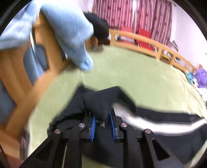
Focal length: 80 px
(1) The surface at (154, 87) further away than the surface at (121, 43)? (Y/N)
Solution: N
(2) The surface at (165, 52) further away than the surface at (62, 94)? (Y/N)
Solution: Y
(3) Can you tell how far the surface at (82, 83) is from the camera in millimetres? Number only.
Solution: 374
